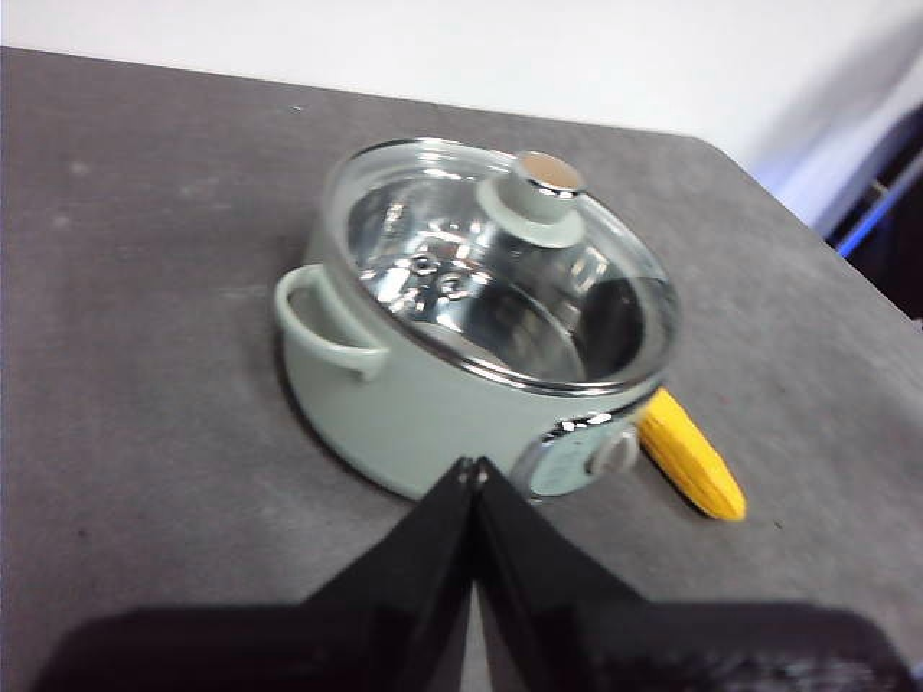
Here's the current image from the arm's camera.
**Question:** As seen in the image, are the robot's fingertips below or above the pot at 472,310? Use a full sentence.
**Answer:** The robot's fingertips appear below the pot at 472,310 in the image.

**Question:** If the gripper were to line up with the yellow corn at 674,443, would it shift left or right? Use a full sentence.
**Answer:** The yellow corn at 674,443 lies to the gripper's right.

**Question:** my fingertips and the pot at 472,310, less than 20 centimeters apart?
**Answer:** no

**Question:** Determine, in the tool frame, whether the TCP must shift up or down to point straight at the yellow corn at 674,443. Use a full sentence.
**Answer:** For pointing at the yellow corn at 674,443, the required vertical shift in the tool frame is down.

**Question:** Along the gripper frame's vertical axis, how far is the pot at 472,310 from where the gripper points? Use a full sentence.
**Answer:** For the arm to point straight at the pot at 472,310, its up/down shift in gripper coordinates is 8.7 centimeters down.

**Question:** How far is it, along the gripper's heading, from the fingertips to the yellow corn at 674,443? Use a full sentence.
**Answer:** In the gripper's forward direction, the gap from the tips to the yellow corn at 674,443 measures 32.8 centimeters.

